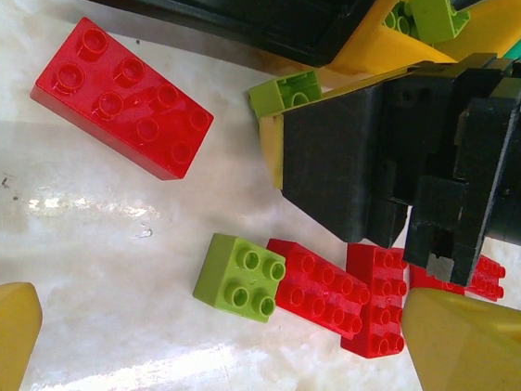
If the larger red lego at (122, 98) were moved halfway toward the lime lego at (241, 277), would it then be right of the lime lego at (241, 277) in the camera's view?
No
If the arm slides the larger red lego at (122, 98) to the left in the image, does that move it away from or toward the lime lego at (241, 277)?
Away from
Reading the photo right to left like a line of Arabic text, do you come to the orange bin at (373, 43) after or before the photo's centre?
Before
